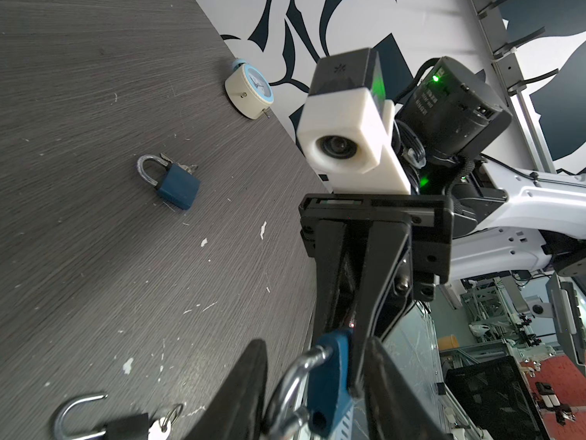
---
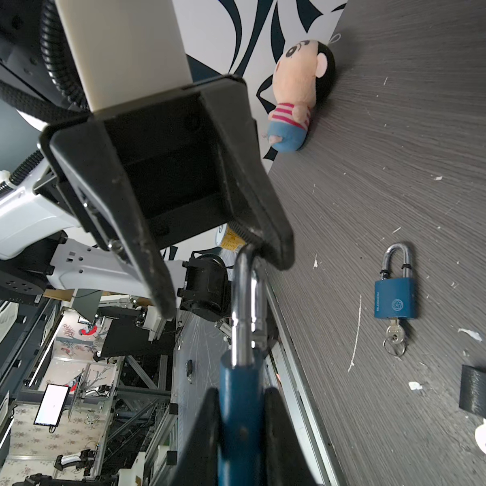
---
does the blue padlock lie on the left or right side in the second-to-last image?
left
